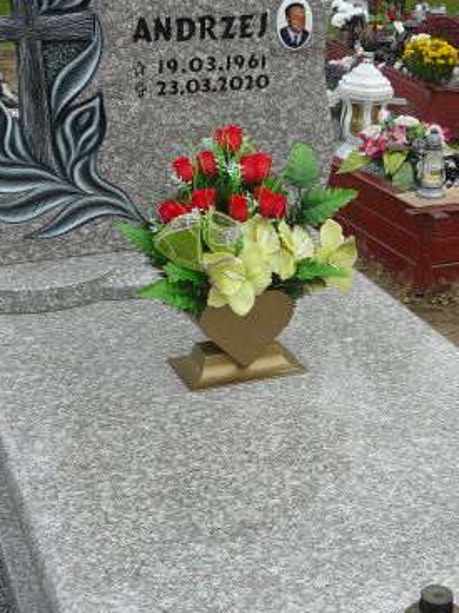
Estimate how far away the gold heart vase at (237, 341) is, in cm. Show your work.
Opposite edges: (170, 367), (286, 348)
Actual span ≈ 23.4 cm
Span in the image = √((286 − 170)² + (367 − 348)²) = 118 px
Focal length ≈ 1080 px
Depth = focal length × actual span / span in the image = 1080 × 23.4 / 118 = 214.2 cm
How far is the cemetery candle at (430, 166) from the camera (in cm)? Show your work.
Opposite edges: (431, 125), (430, 198)
Actual span ≈ 28.1 cm
Span in the image = √((431 − 430)² + (198 − 125)²) = 73 px
Depth = focal length × actual span / span in the image = 1080 × 28.1 / 73 = 415.7 cm
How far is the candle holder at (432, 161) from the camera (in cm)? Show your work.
Opposite edges: (433, 124), (432, 199)
Actual span ≈ 28.5 cm
Span in the image = √((433 − 432)² + (199 − 124)²) = 75 px
Depth = focal length × actual span / span in the image = 1080 × 28.5 / 75 = 410.4 cm
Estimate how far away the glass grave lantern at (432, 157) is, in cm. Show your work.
Opposite edges: (431, 125), (430, 198)
Actual span ≈ 28.2 cm
Span in the image = √((431 − 430)² + (198 − 125)²) = 73 px
Depth = focal length × actual span / span in the image = 1080 × 28.2 / 73 = 417.2 cm
